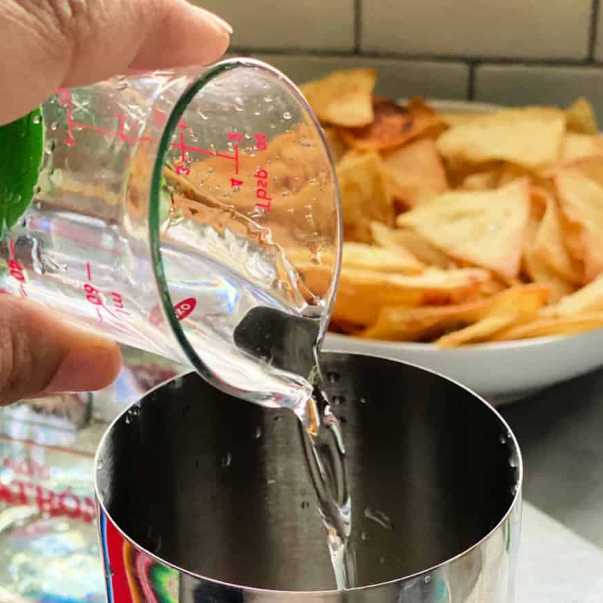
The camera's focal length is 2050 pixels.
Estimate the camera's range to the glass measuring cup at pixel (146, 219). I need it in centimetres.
Close to 37.7 cm.
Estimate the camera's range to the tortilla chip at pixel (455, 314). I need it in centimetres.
Close to 56.9 cm.
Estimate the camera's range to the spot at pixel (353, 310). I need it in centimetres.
Close to 58.0 cm.
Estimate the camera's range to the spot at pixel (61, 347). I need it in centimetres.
Close to 40.1 cm.
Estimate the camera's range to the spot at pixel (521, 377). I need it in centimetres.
Close to 57.3 cm.
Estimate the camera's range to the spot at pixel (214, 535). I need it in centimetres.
Close to 44.0 cm.
